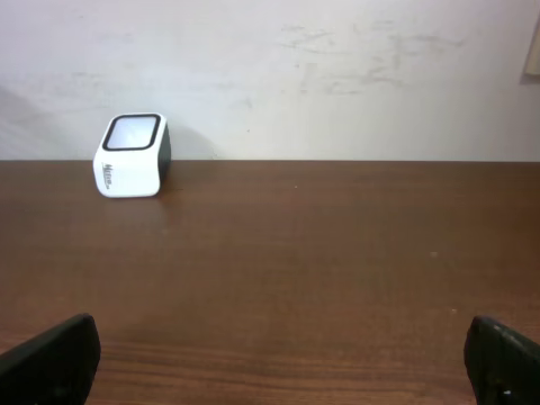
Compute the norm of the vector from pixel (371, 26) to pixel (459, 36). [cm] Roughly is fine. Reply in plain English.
Just about 13 centimetres.
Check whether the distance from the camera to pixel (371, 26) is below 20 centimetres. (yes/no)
No.
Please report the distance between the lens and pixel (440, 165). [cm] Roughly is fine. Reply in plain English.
Roughly 59 centimetres.
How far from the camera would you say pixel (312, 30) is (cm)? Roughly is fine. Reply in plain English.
Around 53 centimetres.
